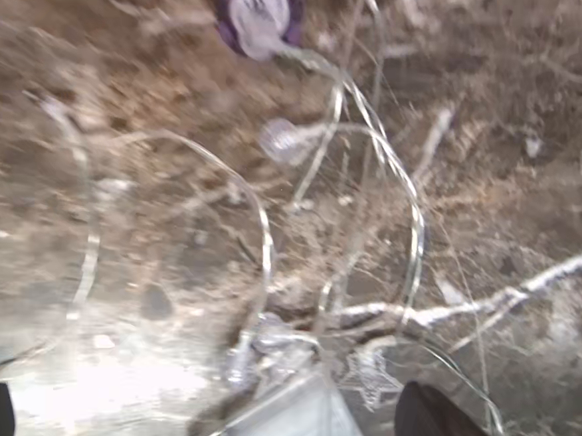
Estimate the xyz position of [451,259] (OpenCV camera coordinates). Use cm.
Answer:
(7.4, 1.7, 24.2)

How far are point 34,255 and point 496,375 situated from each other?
23.3 cm

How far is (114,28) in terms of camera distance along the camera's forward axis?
0.609ft

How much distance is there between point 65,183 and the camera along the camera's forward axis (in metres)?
0.192

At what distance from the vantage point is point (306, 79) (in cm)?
21.1

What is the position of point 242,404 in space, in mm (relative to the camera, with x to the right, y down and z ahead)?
(-27, 84, 231)

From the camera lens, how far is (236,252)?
0.217 m

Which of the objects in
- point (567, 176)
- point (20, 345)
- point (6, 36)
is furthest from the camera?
point (567, 176)

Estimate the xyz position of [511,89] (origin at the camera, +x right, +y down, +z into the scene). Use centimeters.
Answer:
(10.2, -5.9, 23.5)

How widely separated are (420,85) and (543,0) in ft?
0.228

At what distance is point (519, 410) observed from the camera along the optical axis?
26.4cm

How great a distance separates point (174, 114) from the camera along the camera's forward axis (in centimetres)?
19.9

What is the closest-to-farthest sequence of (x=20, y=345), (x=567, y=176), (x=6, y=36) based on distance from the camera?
1. (x=6, y=36)
2. (x=20, y=345)
3. (x=567, y=176)

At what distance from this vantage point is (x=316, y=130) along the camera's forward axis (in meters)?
0.216

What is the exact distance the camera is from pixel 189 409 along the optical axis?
22.4cm

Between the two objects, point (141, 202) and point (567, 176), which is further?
point (567, 176)

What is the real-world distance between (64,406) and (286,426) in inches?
4.21

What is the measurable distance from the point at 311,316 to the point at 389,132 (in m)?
0.091

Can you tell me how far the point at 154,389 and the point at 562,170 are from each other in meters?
0.222

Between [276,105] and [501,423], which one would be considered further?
[501,423]

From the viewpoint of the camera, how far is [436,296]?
0.800 feet

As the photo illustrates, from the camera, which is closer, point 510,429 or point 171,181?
point 171,181
